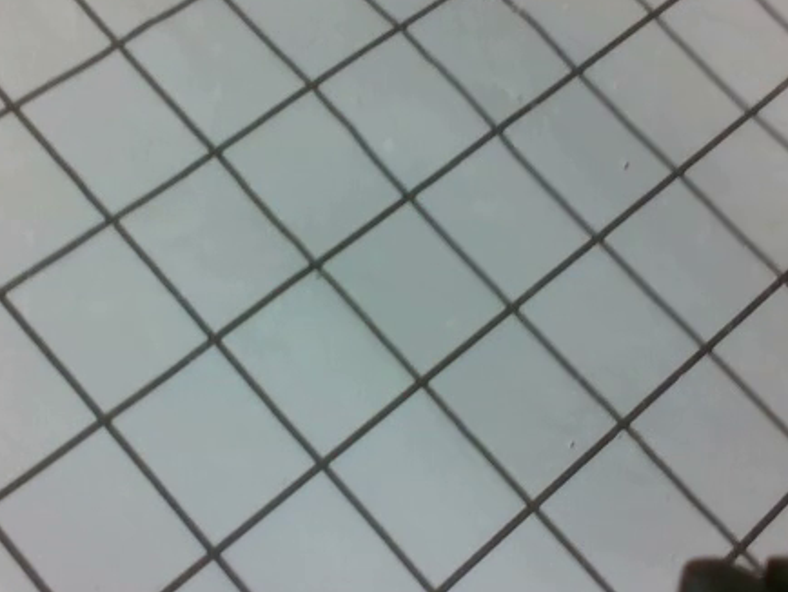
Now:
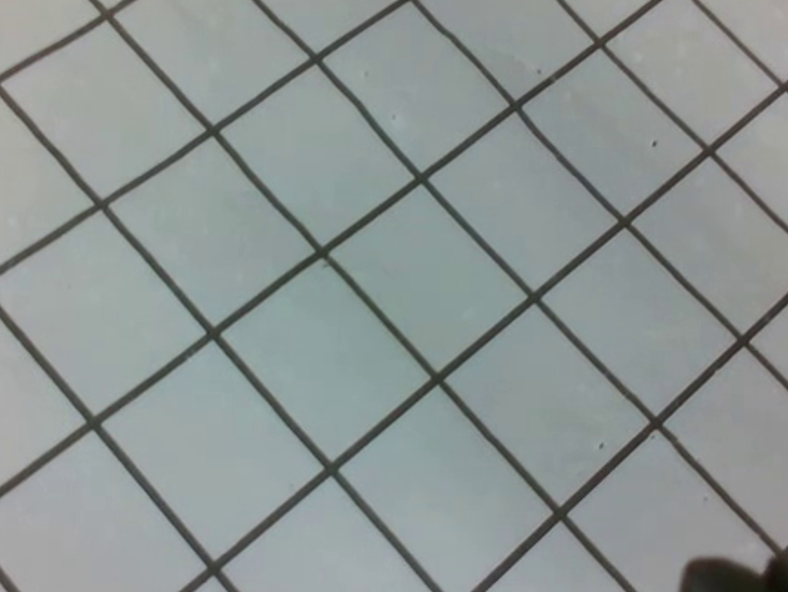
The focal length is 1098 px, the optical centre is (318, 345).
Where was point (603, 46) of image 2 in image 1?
[580, 74]
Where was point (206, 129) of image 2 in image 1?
[209, 151]
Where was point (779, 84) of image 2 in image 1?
[745, 110]
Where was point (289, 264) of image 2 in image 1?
[285, 275]
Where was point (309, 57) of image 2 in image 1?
[305, 84]
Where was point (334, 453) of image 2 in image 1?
[325, 449]
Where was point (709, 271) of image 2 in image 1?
[675, 284]
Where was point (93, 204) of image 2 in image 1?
[104, 219]
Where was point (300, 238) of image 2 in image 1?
[296, 252]
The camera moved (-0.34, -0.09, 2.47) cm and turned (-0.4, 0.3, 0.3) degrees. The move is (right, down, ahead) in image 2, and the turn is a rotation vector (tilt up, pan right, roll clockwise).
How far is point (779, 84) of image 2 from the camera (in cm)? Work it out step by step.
Same point in image 1: (745, 110)
Lens distortion: small
Without the rotation = (745, 110) rotated by (0.4, -0.3, -0.3) degrees = (738, 100)
Parallax in x = 738 − 779 = -41 px
Pixels from centre = 738 − 318 = 420 px
Depth = (focal length × move right − pixels from centre × move ahead) / parallax = (1098 × (-0.34) − 420 × 2.47) / (-41) = (-373.32 − 1037.4) / (-41) = -1410.72 / (-41) = 34.4 cm
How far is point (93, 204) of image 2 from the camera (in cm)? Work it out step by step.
Same point in image 1: (104, 219)
Lens distortion: small
Without the rotation = (104, 219) rotated by (0.4, -0.3, -0.3) degrees = (97, 212)
Parallax in y = 212 − 204 = 8 px, too small to triangulate
Depth by eye ≈ 29.9 cm
